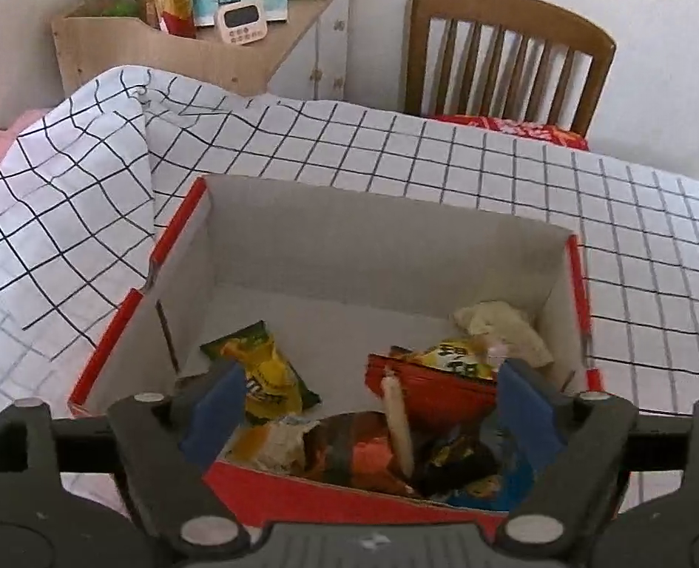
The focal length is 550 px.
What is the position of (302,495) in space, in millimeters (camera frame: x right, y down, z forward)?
(-22, 99, 244)

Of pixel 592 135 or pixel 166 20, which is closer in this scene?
pixel 166 20

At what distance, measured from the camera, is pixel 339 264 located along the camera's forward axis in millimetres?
429

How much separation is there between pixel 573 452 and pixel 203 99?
68.8 cm

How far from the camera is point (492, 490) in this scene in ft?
0.992

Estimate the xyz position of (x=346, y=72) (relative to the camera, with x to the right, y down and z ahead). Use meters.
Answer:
(-0.010, -0.509, 1.272)

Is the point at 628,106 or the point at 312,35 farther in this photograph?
the point at 628,106

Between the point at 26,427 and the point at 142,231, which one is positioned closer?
the point at 26,427

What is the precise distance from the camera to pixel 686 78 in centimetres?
107.3

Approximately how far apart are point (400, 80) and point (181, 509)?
130.7 centimetres

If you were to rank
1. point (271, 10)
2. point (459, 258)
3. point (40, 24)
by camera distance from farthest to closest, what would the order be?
point (271, 10) → point (40, 24) → point (459, 258)

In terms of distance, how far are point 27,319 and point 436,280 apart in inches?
13.49

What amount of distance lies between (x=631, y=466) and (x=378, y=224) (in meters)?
0.323

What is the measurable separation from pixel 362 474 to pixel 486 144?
47.1cm

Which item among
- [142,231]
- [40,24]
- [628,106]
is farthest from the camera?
[628,106]

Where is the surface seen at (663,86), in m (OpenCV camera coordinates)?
(0.753, -0.460, 1.109)

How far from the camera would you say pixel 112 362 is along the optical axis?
28.7cm

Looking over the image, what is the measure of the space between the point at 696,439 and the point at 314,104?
65.1 cm

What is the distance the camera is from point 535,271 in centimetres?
39.9

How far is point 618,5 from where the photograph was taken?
3.297 feet

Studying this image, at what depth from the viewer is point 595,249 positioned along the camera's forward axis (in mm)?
519

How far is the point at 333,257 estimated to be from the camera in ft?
1.396

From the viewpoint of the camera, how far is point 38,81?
0.678m
